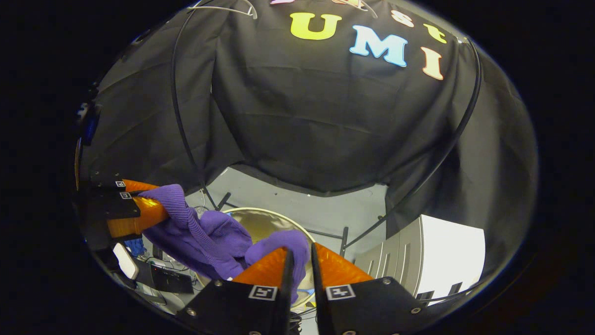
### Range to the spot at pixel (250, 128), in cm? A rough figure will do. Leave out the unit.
102

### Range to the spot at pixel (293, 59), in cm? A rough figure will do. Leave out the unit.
69

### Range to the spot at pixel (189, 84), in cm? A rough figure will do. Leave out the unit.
71

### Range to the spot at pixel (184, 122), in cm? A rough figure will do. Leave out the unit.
80

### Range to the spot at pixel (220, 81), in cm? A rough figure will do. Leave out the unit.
80

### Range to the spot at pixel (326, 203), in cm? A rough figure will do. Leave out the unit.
119

